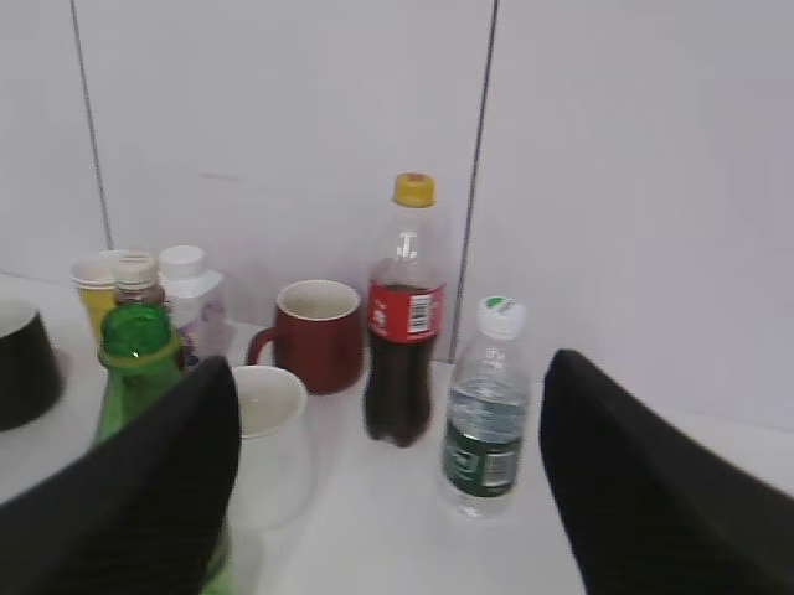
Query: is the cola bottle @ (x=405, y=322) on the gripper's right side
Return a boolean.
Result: true
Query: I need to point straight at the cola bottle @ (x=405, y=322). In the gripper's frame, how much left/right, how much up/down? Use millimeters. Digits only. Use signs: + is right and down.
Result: 12, 134
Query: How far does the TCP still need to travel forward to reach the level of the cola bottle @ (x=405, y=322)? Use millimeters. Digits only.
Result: 274
